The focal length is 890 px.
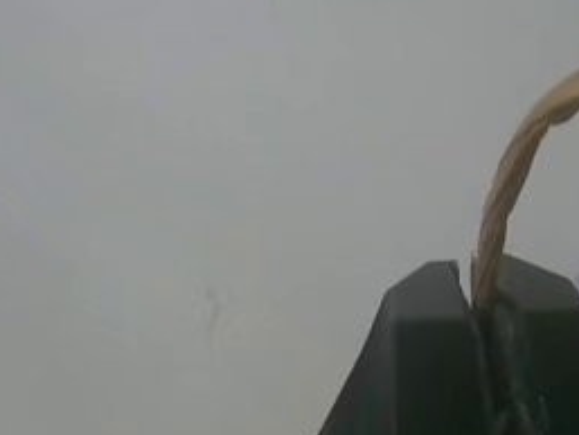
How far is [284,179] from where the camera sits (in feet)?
2.645

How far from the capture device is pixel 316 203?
805 millimetres

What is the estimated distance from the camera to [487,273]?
0.085m

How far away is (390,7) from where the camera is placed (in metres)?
0.884

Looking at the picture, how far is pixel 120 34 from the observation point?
2.679ft

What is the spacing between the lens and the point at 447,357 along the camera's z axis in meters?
0.071

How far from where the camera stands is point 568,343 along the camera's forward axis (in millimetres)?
70

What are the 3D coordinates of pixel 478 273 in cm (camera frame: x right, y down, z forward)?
(1.9, 0.6, 8.6)

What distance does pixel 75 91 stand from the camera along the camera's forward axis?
800 mm

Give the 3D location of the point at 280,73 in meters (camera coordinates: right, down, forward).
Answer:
(-0.006, -0.135, 0.834)

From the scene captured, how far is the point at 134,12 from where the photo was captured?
0.824 metres

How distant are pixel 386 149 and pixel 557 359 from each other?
30.50 inches

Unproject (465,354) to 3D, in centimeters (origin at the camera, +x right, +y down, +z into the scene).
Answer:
(1.5, 1.1, 7.2)
